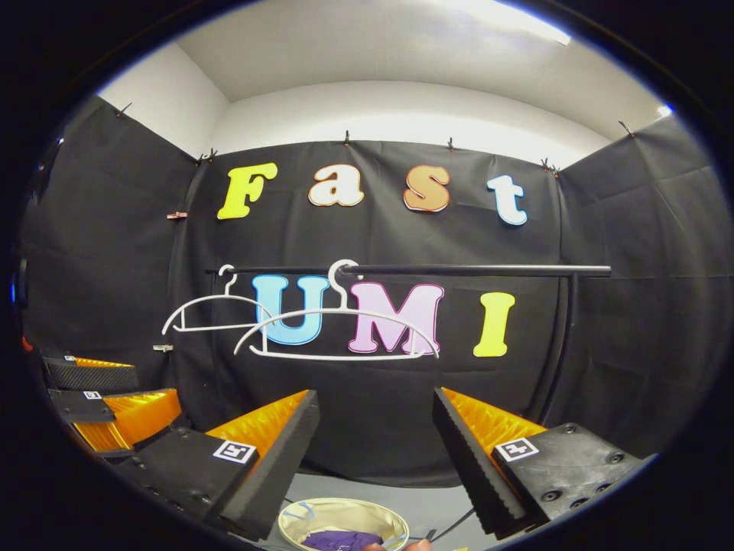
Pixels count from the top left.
From the look of it, the point at (409, 391) is 86 centimetres from the camera.
The point at (527, 350) is at a depth of 85 centimetres.
The range from the camera to the point at (543, 220) is 91 centimetres.
Subtracting the depth of the point at (333, 267) from that of the point at (364, 242) gives 53 centimetres.
In the real scene, the point at (333, 267) and the point at (409, 391) are separated by 74 centimetres, point to point.
The point at (413, 360) and the point at (364, 242) sit about 54 centimetres from each other.
